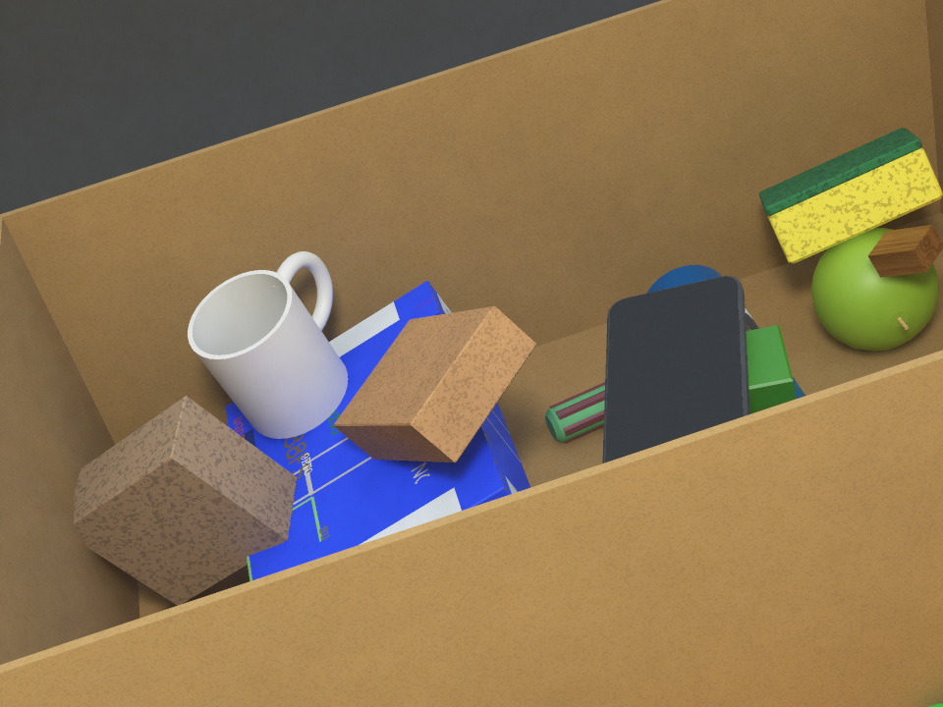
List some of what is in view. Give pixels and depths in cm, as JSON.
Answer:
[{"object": "box", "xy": [436, 386], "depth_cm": 78.6}, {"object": "mug", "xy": [283, 362], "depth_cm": 89.5}]

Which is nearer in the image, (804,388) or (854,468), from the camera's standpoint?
(854,468)

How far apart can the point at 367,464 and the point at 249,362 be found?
0.293 ft

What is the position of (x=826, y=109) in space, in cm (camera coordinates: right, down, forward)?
(23.3, -16.0, 101.7)

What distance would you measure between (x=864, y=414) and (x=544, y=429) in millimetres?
380

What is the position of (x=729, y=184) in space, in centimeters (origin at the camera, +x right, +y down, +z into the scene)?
(17.2, -11.3, 103.3)

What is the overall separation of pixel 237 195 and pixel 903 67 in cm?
44.0

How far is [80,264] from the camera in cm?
96.5

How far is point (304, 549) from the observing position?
2.817ft

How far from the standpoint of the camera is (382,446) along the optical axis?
0.846 m

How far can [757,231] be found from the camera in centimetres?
105.8

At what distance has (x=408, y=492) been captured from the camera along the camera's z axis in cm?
84.6

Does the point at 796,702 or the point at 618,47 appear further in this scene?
the point at 618,47

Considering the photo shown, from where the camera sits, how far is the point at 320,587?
0.626 m

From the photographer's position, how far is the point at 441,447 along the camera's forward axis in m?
0.785

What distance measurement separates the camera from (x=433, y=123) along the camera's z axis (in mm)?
962

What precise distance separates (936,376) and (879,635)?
145 millimetres

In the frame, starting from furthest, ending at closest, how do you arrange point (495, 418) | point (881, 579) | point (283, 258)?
point (283, 258)
point (495, 418)
point (881, 579)
